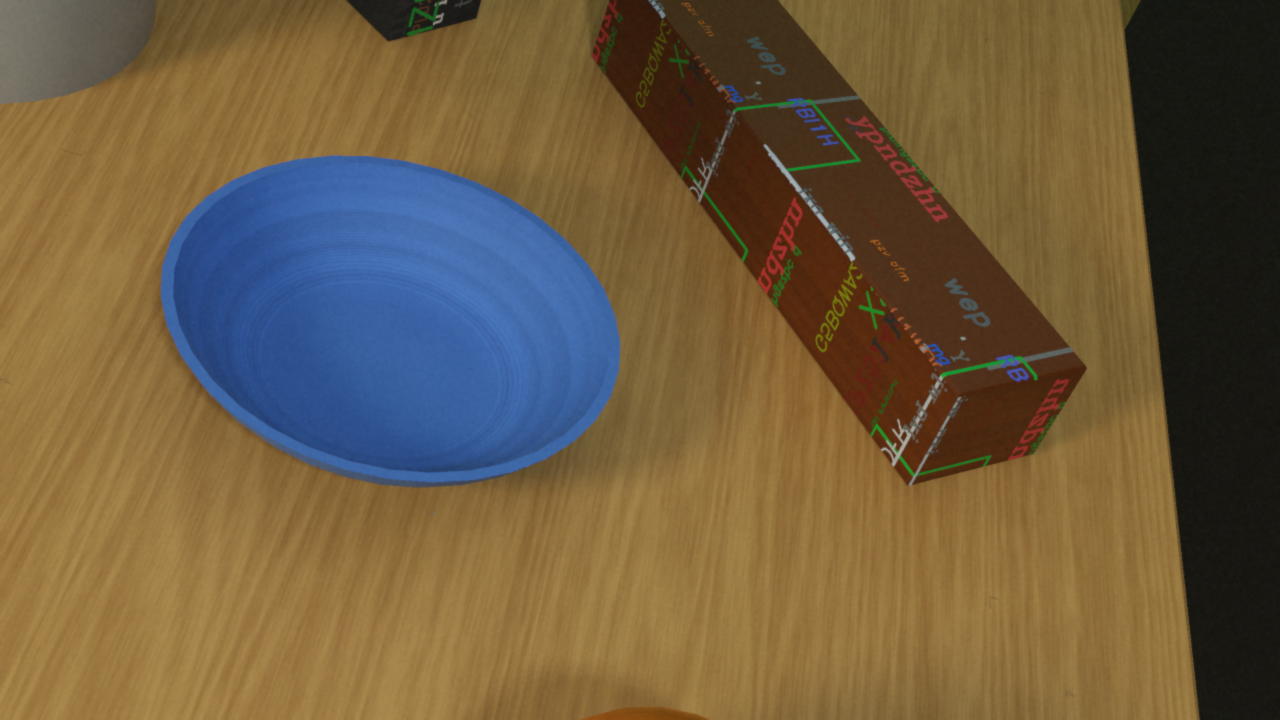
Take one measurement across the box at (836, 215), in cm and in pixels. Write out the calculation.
True size: about 5.9 cm
Edge pixels: (754, 276), (912, 160)
Size in the image = sqrt((912 - 754)^2 + (276 - 160)^2) = 196 px
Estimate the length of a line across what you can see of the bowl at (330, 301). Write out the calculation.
True size: about 11.7 cm
Edge pixels: (168, 248), (610, 395)
Size in the image = sqrt((610 - 168)^2 + (395 - 248)^2) = 466 px
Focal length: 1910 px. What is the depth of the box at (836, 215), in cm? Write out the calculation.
Distance = focal length * true size / size in the image = 1910 * 5.9 / 196 = 57.5 cm
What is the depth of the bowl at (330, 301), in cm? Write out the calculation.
Distance = focal length * true size / size in the image = 1910 * 11.7 / 466 = 48.0 cm
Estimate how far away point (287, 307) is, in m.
0.510
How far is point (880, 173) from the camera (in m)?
0.571
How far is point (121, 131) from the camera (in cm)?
54.7
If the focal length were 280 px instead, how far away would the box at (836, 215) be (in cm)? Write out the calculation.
Distance = focal length * true size / size in the image = 280 * 5.9 / 196 = 8.4 cm
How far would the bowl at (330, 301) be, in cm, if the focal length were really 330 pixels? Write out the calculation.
Distance = focal length * true size / size in the image = 330 * 11.7 / 466 = 8.3 cm
